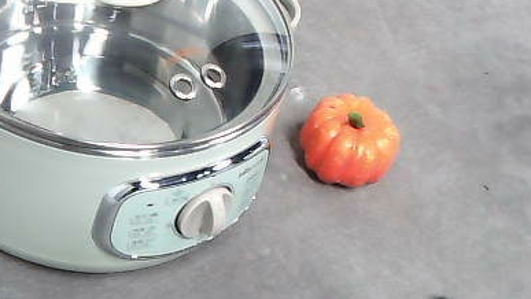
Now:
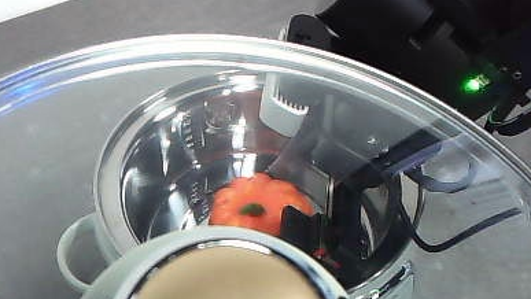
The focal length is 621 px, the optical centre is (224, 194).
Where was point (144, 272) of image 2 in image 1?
moved
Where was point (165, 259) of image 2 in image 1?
moved
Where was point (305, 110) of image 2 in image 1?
out of view
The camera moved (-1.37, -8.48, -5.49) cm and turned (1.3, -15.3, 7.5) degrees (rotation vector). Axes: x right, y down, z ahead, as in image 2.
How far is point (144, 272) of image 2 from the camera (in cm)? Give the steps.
In image 1: it moved, so can't triangulate
Depth by eye ≈ 11.3 cm
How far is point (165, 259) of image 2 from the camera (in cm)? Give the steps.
In image 1: it moved, so can't triangulate
Depth by eye ≈ 11.4 cm
